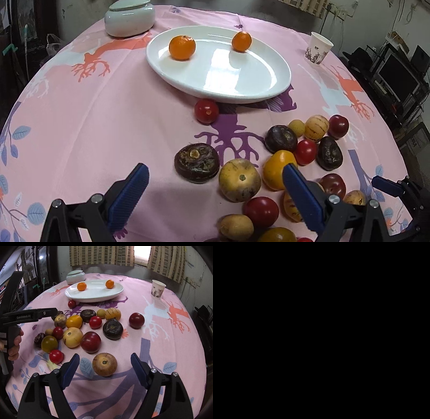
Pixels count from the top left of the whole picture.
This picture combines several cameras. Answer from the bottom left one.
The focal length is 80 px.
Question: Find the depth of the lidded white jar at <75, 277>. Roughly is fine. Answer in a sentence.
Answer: Its depth is about 41cm.

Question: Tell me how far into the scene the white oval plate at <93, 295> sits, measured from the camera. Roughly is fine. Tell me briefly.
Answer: 31cm or so.

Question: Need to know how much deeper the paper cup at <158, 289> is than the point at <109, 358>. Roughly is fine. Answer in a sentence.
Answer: The paper cup at <158, 289> is 15cm farther back.

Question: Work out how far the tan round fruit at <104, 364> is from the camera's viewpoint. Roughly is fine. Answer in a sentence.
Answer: That's 12cm.

